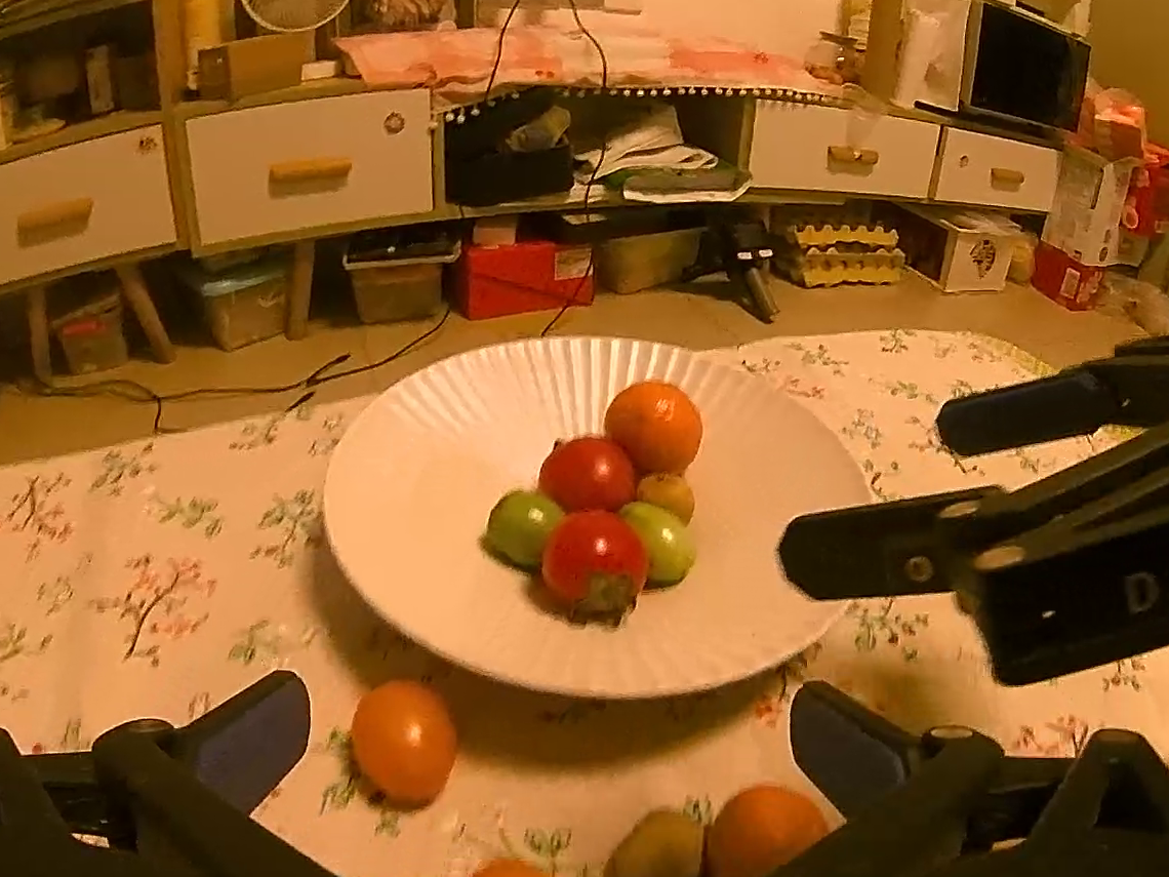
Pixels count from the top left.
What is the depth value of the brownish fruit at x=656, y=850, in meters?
0.194 meters

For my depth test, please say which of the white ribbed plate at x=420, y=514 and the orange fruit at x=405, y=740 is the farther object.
the white ribbed plate

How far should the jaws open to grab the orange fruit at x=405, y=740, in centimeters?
3.3 centimeters

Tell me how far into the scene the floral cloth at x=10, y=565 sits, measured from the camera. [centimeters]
28.6 centimeters

